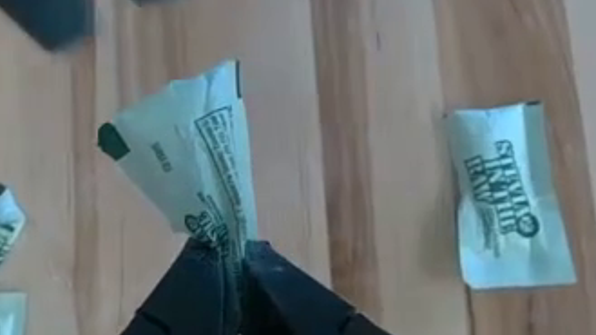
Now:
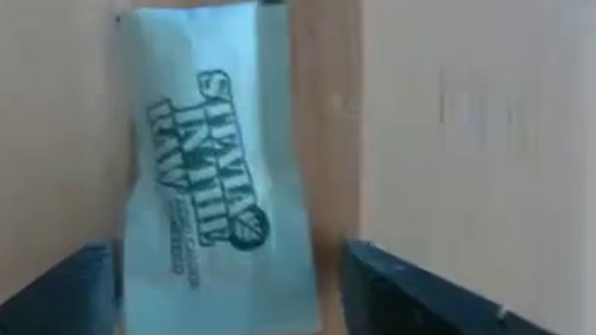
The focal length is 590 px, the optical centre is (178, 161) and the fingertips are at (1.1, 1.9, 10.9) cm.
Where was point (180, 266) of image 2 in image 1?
[489, 244]
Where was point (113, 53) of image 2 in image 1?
[441, 135]
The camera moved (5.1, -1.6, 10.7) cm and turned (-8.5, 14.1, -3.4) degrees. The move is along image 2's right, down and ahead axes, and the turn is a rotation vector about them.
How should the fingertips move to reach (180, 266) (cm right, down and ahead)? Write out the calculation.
In image 1: (489, 244)
Lens distortion: small
With the camera's turn undone = (489, 244) rotated by (8.5, -14.1, 3.4) degrees = (317, 165)
Shift in x = 317 - 180 = 137 px
Pixels from centre = 317 - 178 = 139 px
Depth = (focal length × move right - pixels from centre × move ahead) / shift = (590 × 5.1 - 139 × 10.7) / 137 = (3009 - 1487.3) / 137 = 1521.7 / 137 = 11.1 cm
Right of the camera = (x - centre x) × depth / focal length = (180 - 178) × 11.1 / 590 = 0.0 cm
Down from the camera = (y - centre y) × depth / focal length = (266 - 161) × 11.1 / 590 = 2.0 cm
Offset = (right, down, depth) - fingertips = (0.0, 2.0, 11.1) - (1.1, 1.9, 10.9) = (-1.1, 0.1, 0.2) cm
Between the fingers? yes
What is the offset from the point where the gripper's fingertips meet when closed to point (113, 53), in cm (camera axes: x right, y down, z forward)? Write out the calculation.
In image 1: (441, 135)
Lens distortion: small
With the camera's turn undone = (441, 135) rotated by (8.5, -14.1, 3.4) degrees = (287, 62)
Shift in x = 287 - 113 = 174 px
Pixels from centre = 287 - 178 = 109 px
Depth = (focal length × move right - pixels from centre × move ahead) / shift = (590 × 5.1 - 109 × 10.7) / 174 = (3009 - 1166.3) / 174 = 1842.7 / 174 = 10.6 cm
Right of the camera = (x - centre x) × depth / focal length = (113 - 178) × 10.6 / 590 = -1.2 cm
Down from the camera = (y - centre y) × depth / focal length = (53 - 161) × 10.6 / 590 = -1.9 cm
Offset = (right, down, depth) - fingertips = (-1.2, -1.9, 10.6) - (1.1, 1.9, 10.9) = (-2.3, -3.8, -0.3) cm
Between the fingers? no
